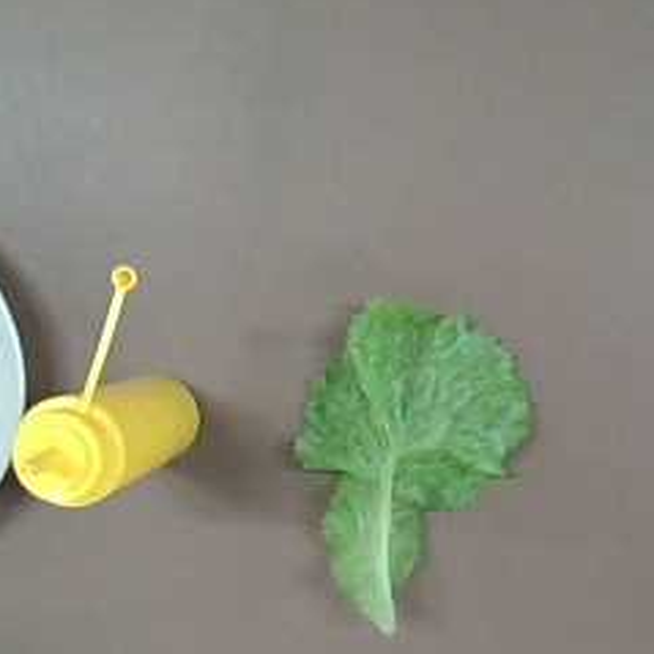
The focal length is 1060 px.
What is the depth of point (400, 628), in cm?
60.3
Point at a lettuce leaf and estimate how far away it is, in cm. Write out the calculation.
Location: (409, 441)
Endpoints: (326, 542), (477, 327)
Span in pixels = sqrt((477 - 326)**2 + (542 - 327)**2) = 263 px
Real span ~ 14.1 cm
Distance from the camera = focal length * real span / span in pixels = 1060 * 14.1 / 263 = 56.8 cm
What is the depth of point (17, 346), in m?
0.562
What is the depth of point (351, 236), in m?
0.567
